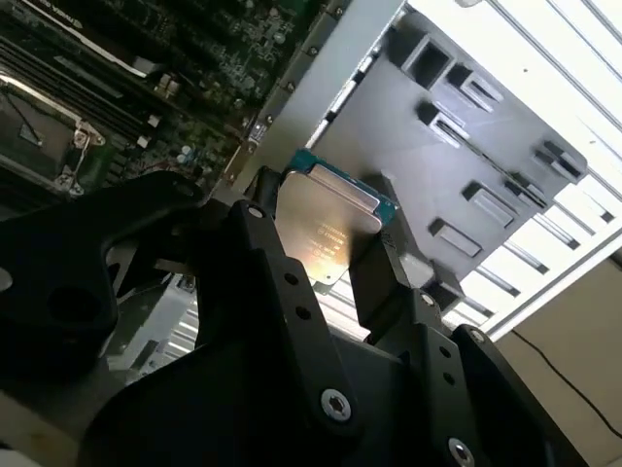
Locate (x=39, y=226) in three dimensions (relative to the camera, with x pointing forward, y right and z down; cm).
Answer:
(7.1, -5.1, -0.1)

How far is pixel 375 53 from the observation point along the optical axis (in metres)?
0.31

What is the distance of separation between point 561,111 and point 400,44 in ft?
0.53

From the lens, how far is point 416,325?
10.1cm

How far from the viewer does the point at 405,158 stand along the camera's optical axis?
0.35m

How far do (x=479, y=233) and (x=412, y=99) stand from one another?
0.16 metres

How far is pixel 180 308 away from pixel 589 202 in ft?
1.29

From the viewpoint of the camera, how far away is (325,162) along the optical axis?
0.448 ft

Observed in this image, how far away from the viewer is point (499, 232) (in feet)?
1.26

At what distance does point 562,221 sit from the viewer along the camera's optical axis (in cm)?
38.9

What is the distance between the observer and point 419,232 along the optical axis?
386 millimetres

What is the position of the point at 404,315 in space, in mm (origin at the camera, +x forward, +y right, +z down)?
(111, 27, 24)

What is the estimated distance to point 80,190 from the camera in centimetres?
34.5

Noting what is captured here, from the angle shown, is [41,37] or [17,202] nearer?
[41,37]

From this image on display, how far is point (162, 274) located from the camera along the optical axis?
9.9 cm

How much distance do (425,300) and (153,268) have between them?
0.08m

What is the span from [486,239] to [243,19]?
0.989ft

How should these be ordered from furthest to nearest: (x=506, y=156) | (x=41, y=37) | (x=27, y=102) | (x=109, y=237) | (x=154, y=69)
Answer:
1. (x=506, y=156)
2. (x=27, y=102)
3. (x=41, y=37)
4. (x=154, y=69)
5. (x=109, y=237)

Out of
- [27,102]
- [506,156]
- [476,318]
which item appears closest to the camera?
[27,102]

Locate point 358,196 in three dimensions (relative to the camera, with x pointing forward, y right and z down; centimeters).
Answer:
(14.0, 1.7, -1.3)

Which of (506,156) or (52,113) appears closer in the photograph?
(52,113)

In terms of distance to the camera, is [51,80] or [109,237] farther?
[51,80]

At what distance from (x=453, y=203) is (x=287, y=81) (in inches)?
9.29
